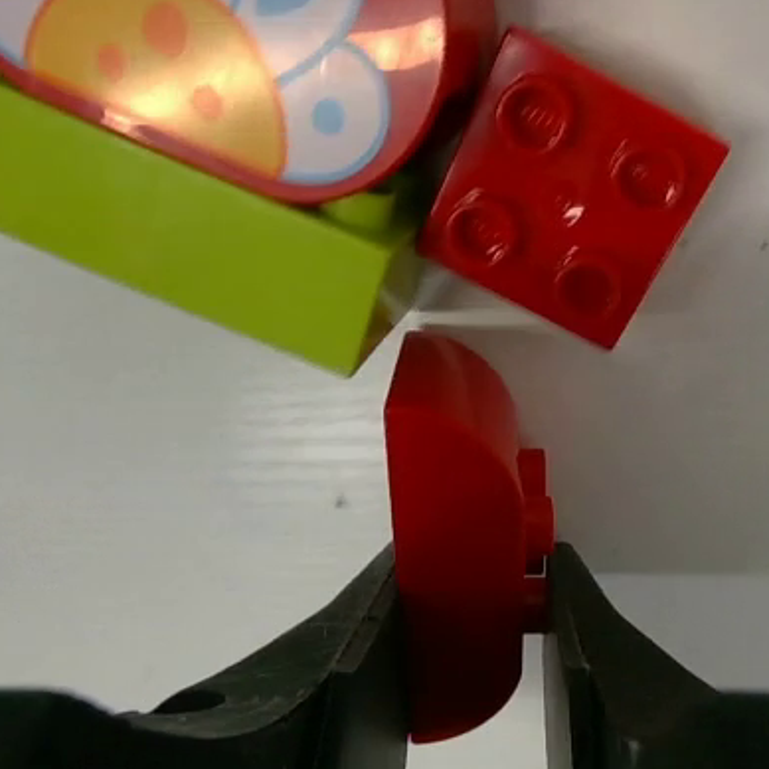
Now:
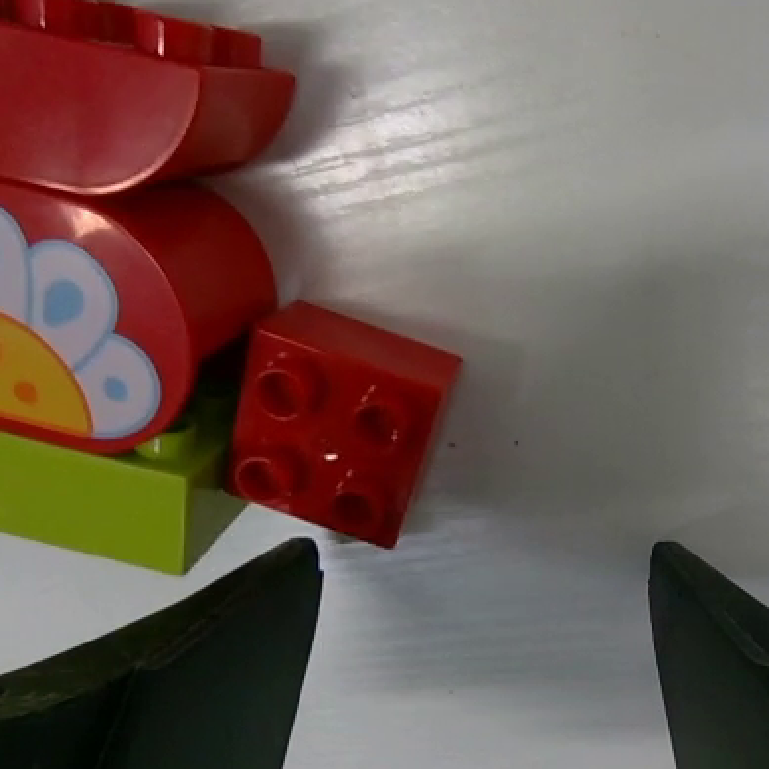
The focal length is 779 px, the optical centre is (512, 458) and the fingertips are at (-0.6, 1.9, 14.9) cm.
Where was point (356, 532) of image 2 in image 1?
[572, 324]
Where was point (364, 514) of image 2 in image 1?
[595, 299]
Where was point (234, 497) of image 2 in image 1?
[425, 260]
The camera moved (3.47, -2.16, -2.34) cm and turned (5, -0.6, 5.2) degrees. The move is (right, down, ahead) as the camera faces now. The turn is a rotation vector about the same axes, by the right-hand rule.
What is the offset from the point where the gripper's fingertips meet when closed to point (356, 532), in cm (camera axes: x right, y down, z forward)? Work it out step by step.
In image 1: (572, 324)
Lens distortion: small
With the camera's turn undone = (572, 324) rotated by (-5, 0.6, -5.2) degrees = (570, 388)
Shift in x = 570 − 356 = 214 px
Pixels from centre = 570 − 512 = 58 px
Depth = (focal length × move right − pixels from centre × move ahead) / shift = (779 × 3.47 − 58 × (-2.34)) / 214 = (2703.13 − (-135.72)) / 214 = 2838.85 / 214 = 13.3 cm
Right of the camera = (x − centre x) × depth / focal length = (356 − 512) × 13.3 / 779 = -2.7 cm
Down from the camera = (y − centre y) × depth / focal length = (532 − 458) × 13.3 / 779 = 1.3 cm
Offset = (right, down, depth) − fingertips = (-2.7, 1.3, 13.3) − (-0.6, 1.9, 14.9) = (-2.1, -0.6, -1.6) cm
Between the fingers? maybe
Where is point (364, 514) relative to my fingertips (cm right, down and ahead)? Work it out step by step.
In image 1: (595, 299)
Lens distortion: small
With the camera's turn undone = (595, 299) rotated by (-5, 0.6, -5.2) degrees = (591, 361)
Shift in x = 591 − 364 = 227 px
Pixels from centre = 591 − 512 = 79 px
Depth = (focal length × move right − pixels from centre × move ahead) / shift = (779 × 3.47 − 79 × (-2.34)) / 227 = (2703.13 − (-184.86)) / 227 = 2887.99 / 227 = 12.7 cm
Right of the camera = (x − centre x) × depth / focal length = (364 − 512) × 12.7 / 779 = -2.4 cm
Down from the camera = (y − centre y) × depth / focal length = (514 − 458) × 12.7 / 779 = 0.9 cm
Offset = (right, down, depth) − fingertips = (-2.4, 0.9, 12.7) − (-0.6, 1.9, 14.9) = (-1.8, -1.0, -2.2) cm
Between the fingers? no
